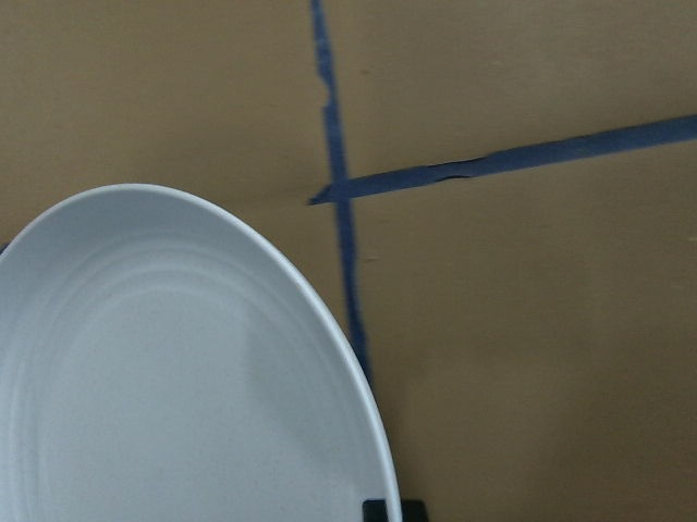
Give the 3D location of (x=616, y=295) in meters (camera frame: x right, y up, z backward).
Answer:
(0.116, -0.016, -0.220)

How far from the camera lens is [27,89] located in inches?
13.76

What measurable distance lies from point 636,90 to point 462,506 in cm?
20.6

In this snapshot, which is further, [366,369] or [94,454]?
[366,369]

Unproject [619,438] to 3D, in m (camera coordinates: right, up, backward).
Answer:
(0.117, -0.078, -0.219)

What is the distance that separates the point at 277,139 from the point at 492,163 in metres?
0.12

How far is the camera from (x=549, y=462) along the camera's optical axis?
22.9cm

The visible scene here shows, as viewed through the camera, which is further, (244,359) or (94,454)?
(94,454)

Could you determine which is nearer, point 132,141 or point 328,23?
point 328,23

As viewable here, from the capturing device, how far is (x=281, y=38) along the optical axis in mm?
278

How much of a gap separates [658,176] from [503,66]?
0.08 meters

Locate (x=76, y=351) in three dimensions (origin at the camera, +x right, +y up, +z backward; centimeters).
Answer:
(-11.6, -3.9, -21.4)

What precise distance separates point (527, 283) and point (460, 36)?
4.85 inches

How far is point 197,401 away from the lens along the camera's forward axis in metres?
0.19

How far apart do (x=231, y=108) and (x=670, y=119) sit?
219 mm

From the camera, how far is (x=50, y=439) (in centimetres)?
22.0

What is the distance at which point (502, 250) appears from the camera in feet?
0.78

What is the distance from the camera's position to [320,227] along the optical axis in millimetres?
269

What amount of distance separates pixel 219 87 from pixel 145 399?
18.1 centimetres

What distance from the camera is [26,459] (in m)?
0.22

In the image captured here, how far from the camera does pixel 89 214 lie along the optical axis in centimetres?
19.1

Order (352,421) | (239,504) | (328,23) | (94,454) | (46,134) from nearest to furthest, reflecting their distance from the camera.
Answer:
(352,421) → (239,504) → (94,454) → (328,23) → (46,134)

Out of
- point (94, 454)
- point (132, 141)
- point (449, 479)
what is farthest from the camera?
point (132, 141)
